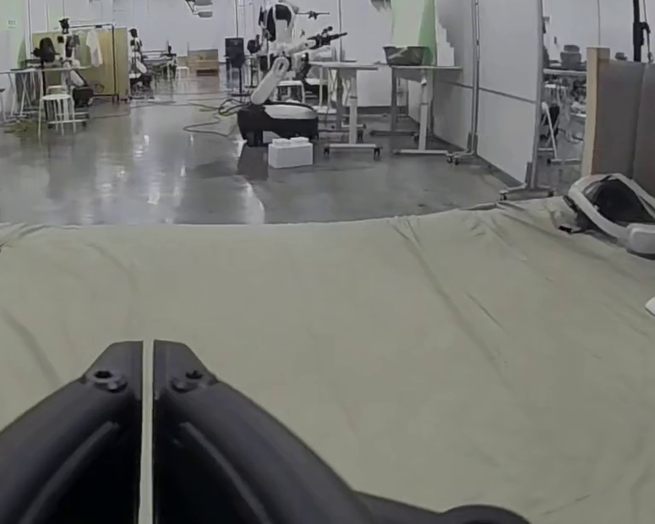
estimated depth of the surface at (536, 77):
2655 millimeters
distance between the surface at (536, 77) and the surface at (464, 236):
2149 millimeters
depth of the surface at (292, 371):
583 millimeters
the surface at (464, 236) depth from viewpoint:
1018 millimeters
the surface at (219, 248) → the surface at (443, 390) length:
513 millimeters
the surface at (18, 271) compared to the surface at (165, 64), nearer:
the surface at (18, 271)
the surface at (443, 390) or the surface at (219, 248) nearer camera:
the surface at (443, 390)
